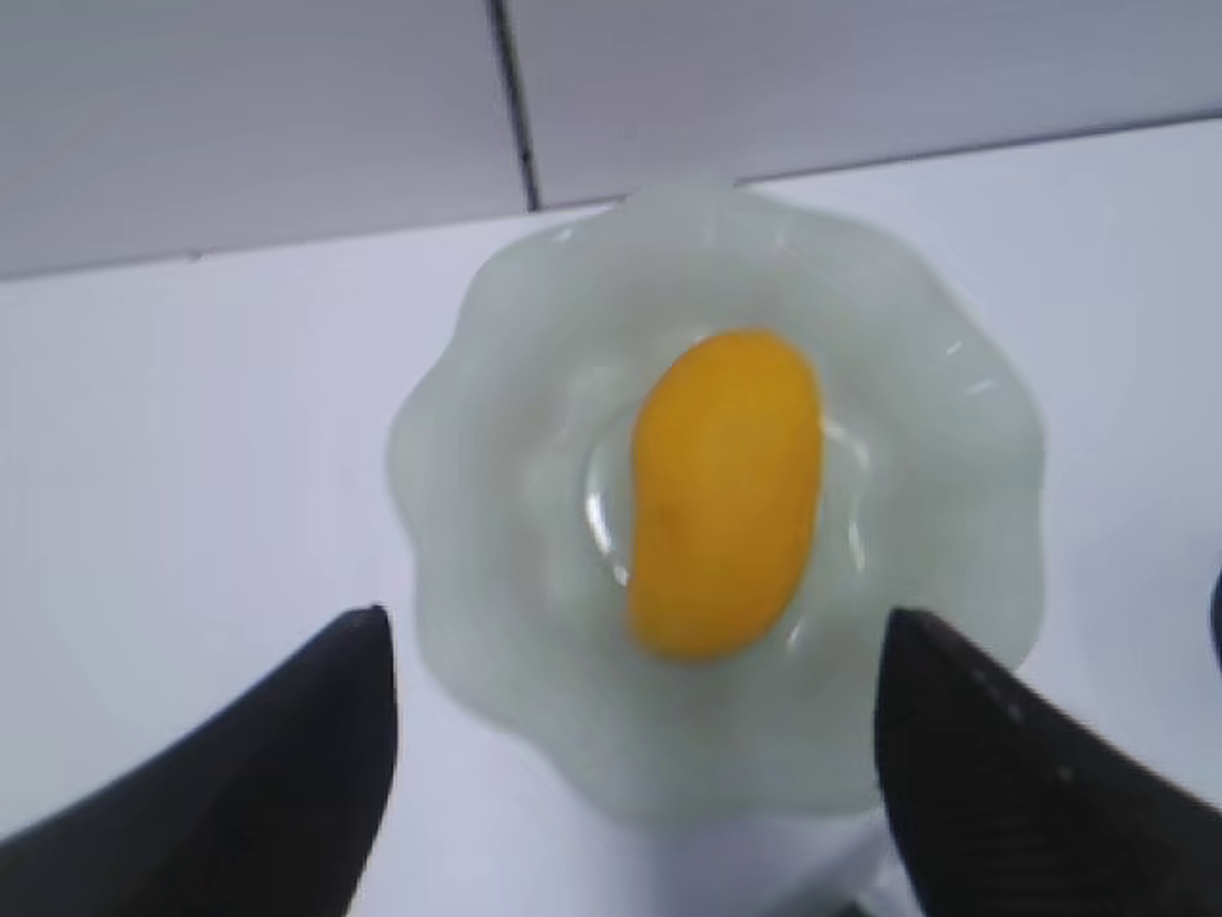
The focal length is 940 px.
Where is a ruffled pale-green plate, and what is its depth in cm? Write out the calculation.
Pixel: (516, 384)
Endpoints: (401, 518), (1040, 490)
Apparent span = sqrt((1040 - 401)^2 + (518 - 490)^2) = 640 px
Actual span: about 22.5 cm
Depth = focal length * actual span / apparent span = 940 * 22.5 / 640 = 33.0 cm
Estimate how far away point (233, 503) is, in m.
0.359
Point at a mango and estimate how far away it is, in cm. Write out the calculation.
Pixel: (728, 493)
Endpoints: (718, 656), (735, 332)
Apparent span = sqrt((735 - 718)^2 + (656 - 332)^2) = 324 px
Actual span: about 11.1 cm
Depth = focal length * actual span / apparent span = 940 * 11.1 / 324 = 32.2 cm
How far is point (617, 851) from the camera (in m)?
0.336
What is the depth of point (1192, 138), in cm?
39.2
